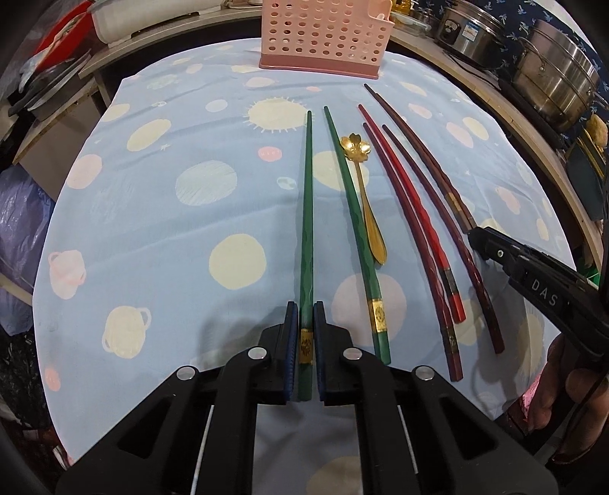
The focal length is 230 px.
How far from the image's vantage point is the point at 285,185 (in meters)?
0.166

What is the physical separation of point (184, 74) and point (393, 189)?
0.344 m

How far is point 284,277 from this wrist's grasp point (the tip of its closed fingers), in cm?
2.2

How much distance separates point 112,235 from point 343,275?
171mm

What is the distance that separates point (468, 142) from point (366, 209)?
0.229m

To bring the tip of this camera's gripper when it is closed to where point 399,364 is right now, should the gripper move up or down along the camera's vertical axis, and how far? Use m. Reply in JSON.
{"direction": "down", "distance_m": 0.035}

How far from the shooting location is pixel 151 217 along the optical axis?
143mm

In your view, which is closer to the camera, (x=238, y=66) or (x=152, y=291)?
(x=152, y=291)

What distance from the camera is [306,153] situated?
183 mm

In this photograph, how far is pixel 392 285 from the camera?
141 millimetres

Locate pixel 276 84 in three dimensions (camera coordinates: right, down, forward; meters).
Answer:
(-0.035, -0.201, 0.238)

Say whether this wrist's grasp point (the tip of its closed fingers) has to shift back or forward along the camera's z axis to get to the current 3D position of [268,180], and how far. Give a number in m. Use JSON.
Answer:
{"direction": "forward", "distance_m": 0.036}

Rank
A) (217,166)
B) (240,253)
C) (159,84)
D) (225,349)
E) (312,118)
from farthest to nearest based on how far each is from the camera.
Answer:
(159,84) > (312,118) > (217,166) > (240,253) > (225,349)

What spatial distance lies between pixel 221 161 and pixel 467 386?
252mm

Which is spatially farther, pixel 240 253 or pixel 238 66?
pixel 238 66

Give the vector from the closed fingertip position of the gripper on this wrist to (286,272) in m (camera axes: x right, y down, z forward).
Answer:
(-0.011, -0.020, 0.007)

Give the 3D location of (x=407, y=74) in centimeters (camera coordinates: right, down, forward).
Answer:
(19.5, -32.9, 32.5)

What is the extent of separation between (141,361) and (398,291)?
167mm

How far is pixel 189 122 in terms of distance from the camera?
193 millimetres

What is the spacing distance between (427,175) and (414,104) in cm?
15.7

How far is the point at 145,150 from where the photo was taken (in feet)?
0.564

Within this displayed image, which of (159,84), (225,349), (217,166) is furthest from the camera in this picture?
(159,84)

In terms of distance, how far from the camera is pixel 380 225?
160 millimetres

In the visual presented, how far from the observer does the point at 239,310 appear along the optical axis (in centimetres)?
12.5

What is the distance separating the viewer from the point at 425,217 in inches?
6.46

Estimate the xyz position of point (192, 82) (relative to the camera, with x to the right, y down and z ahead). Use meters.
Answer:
(-0.156, -0.227, 0.236)

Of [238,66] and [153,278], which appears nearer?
[153,278]
